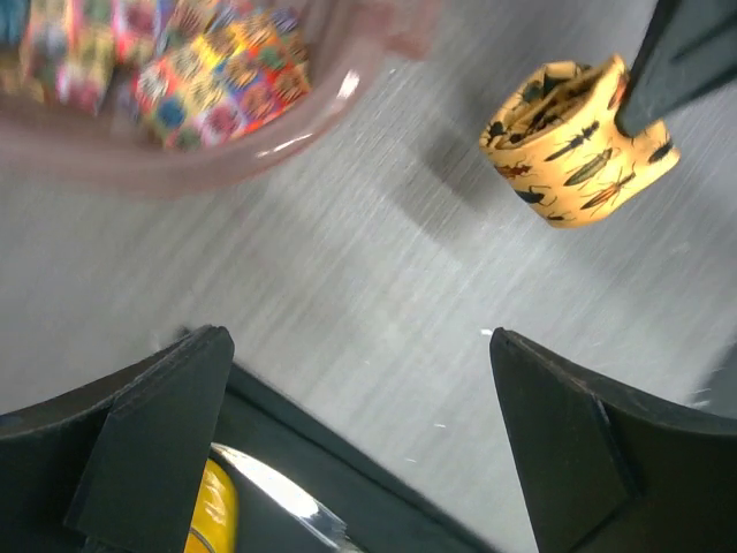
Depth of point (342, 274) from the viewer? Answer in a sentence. Point (342, 274) sits about 32.9 centimeters away.
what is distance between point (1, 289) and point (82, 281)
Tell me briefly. 4.6 centimeters or so.
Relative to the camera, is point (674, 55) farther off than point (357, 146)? nope
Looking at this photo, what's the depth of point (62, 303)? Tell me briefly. Looks like 28.9 centimeters.
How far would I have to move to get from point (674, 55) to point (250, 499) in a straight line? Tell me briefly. 36.5 centimeters or so.
